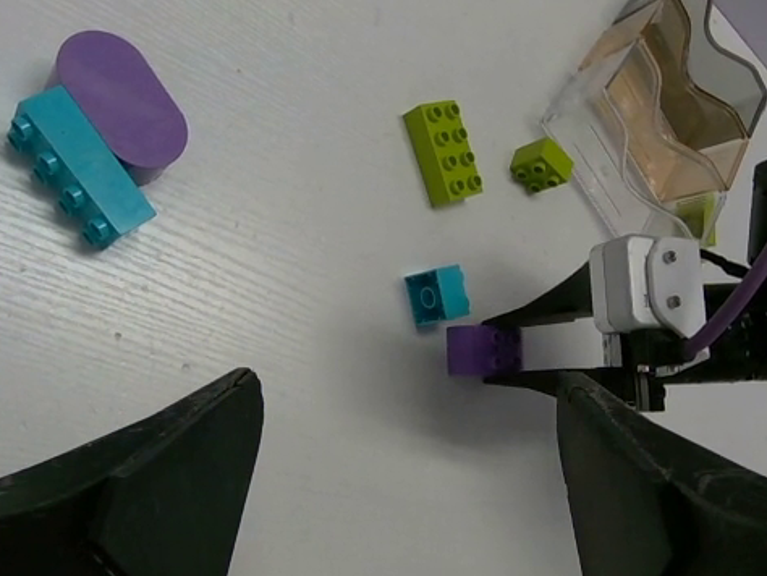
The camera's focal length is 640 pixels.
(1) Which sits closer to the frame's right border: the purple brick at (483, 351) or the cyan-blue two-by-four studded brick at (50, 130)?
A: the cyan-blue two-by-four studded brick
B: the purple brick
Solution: B
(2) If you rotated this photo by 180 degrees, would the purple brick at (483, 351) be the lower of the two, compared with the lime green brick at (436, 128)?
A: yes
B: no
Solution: B
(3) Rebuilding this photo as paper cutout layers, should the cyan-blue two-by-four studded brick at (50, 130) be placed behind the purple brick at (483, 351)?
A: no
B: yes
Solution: A
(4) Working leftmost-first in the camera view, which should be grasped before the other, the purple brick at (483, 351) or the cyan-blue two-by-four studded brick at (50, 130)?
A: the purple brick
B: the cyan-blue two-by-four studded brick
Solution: B
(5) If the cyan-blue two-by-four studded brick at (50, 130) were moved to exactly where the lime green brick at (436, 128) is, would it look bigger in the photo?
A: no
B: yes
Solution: A
